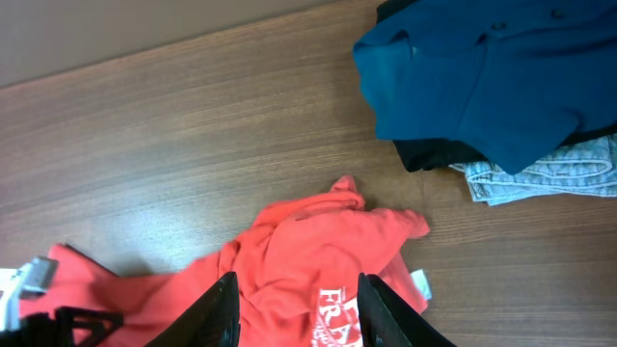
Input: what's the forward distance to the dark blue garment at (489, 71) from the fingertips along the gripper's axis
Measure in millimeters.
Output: 255 millimeters
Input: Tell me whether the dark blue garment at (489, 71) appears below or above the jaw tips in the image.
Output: above
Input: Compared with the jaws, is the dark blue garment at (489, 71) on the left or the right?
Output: right
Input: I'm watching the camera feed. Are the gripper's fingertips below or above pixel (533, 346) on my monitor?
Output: above
